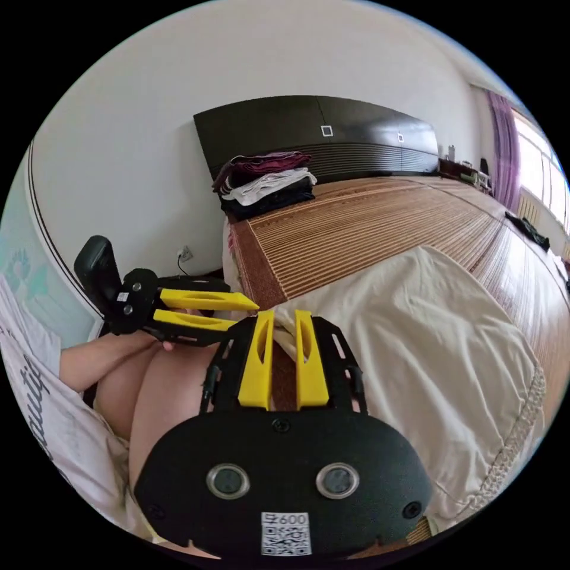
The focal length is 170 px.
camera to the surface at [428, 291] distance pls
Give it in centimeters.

35.2 cm.

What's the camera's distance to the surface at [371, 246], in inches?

24.6 in.

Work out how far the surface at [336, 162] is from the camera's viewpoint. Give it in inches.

65.3 in.

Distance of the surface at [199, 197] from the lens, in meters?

1.697 m.

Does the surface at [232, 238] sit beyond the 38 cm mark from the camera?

Yes.

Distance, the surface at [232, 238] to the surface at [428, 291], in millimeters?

941 mm.

